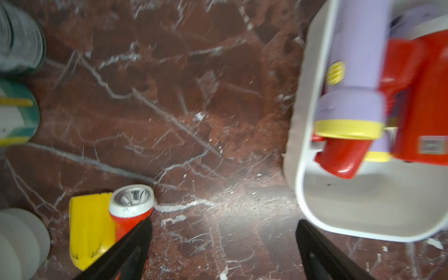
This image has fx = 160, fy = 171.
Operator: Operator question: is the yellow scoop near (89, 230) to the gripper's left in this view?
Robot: yes
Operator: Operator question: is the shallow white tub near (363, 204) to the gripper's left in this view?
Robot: no
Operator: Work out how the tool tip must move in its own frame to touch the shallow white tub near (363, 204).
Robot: right 18.3 cm, then down 7.5 cm, then forward 8.4 cm
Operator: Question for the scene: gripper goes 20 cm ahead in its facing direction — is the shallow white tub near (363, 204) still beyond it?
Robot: no
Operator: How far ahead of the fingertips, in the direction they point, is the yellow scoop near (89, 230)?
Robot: approx. 6.8 cm
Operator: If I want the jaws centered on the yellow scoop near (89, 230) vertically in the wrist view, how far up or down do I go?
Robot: down 10.1 cm
